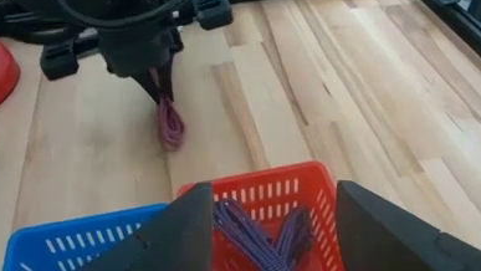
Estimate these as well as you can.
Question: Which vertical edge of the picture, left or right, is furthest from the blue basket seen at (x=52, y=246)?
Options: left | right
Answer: right

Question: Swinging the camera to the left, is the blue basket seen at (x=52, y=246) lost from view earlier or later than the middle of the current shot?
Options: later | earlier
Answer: later

